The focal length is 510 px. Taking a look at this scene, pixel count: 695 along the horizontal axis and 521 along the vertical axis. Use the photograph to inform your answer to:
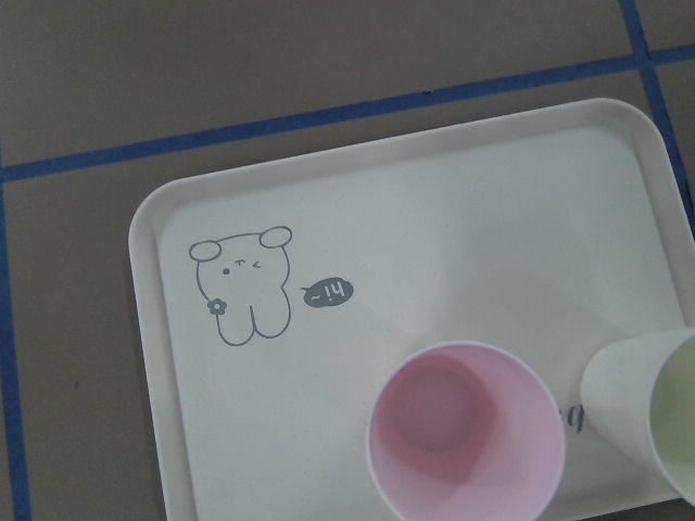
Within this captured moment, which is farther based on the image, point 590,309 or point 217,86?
point 217,86

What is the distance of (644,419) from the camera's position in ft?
0.662

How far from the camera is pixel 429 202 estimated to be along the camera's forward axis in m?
0.294

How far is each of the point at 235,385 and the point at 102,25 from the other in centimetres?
23.8

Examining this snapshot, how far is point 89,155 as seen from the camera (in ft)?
0.994

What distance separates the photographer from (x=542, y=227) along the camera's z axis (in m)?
0.291

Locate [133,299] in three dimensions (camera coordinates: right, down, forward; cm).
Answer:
(-12.4, 2.1, 29.1)

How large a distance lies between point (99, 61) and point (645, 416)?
13.70 inches

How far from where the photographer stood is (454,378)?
0.910ft

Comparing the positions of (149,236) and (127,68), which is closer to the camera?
(149,236)

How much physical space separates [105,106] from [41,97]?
41mm

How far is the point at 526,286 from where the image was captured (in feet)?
0.942

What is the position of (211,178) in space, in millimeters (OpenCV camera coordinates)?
(-78, -49, 290)

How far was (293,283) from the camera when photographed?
289 mm

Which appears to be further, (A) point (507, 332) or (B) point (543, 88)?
(B) point (543, 88)

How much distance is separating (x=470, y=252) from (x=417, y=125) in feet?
0.271

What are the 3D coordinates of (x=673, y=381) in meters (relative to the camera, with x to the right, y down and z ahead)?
(0.179, 0.065, 0.276)

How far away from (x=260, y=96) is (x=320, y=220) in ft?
0.284

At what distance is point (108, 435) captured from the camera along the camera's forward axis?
280mm

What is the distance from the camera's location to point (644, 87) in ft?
0.996

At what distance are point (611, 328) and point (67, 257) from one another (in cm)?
31.5
